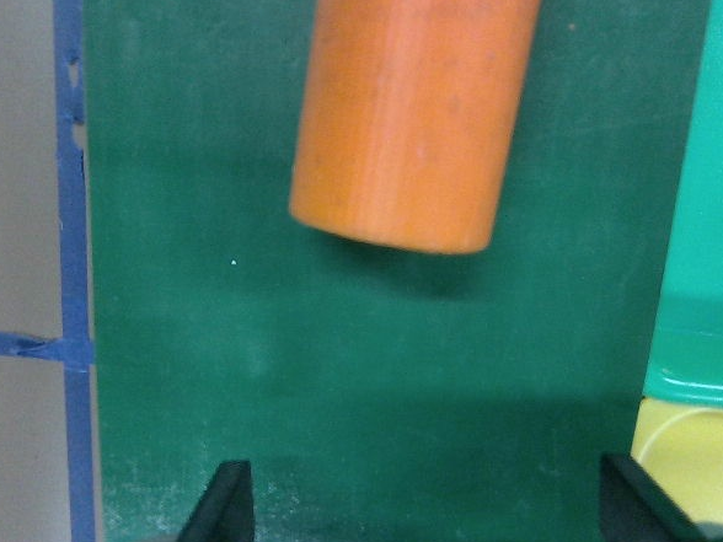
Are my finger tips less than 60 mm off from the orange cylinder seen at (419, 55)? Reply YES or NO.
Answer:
NO.
